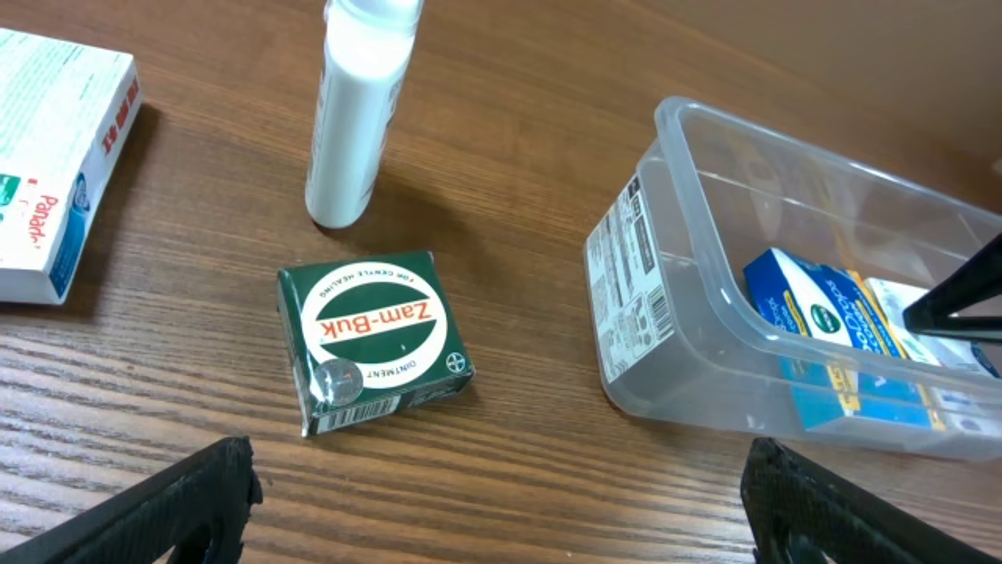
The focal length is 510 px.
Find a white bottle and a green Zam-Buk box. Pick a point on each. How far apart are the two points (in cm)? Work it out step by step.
White bottle: pixel (370, 24), depth ≈ 17.7 cm
Green Zam-Buk box: pixel (378, 351), depth ≈ 18.8 cm
Gap across the image ≈ 11.6 cm
Depth gap = 18.8 − 17.7 = 1.1 cm
Straight-line distance = √(gap across the image² + depth gap²) = √(11.6² + 1.1²) = 11.7 cm
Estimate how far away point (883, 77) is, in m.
0.627
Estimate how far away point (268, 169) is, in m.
0.251
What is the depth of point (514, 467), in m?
0.213
